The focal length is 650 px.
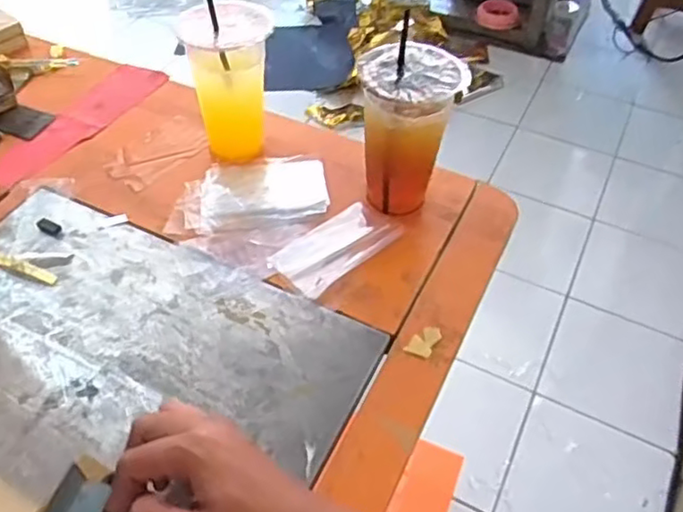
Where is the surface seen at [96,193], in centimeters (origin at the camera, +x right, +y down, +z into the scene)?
(-25.5, -6.5, 65.8)

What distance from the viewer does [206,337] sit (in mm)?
546

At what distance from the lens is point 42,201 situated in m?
0.65

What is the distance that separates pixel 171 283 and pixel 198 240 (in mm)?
57

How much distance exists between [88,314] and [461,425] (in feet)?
3.34

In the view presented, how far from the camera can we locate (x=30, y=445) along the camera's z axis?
47.9 centimetres

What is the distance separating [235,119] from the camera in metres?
0.67

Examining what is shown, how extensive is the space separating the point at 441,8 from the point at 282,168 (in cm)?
217.1

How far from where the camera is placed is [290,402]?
507mm

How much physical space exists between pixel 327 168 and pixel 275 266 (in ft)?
0.53

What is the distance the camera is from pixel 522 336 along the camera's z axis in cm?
156.9

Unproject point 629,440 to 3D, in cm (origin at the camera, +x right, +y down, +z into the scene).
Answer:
(60.6, 38.9, 141.9)

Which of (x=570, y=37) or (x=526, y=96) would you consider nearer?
(x=526, y=96)

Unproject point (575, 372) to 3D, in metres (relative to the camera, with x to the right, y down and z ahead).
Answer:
(0.524, 0.260, 1.502)

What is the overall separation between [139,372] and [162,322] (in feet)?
0.17

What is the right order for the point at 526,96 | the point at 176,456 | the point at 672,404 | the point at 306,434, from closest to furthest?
the point at 176,456 < the point at 306,434 < the point at 672,404 < the point at 526,96

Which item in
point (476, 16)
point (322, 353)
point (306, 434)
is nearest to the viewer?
point (306, 434)

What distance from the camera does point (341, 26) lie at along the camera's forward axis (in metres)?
2.68

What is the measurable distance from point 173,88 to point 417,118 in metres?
0.38

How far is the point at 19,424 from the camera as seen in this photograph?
0.49m

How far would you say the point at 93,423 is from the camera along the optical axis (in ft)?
1.61

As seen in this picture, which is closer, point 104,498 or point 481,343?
point 104,498

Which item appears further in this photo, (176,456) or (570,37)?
(570,37)
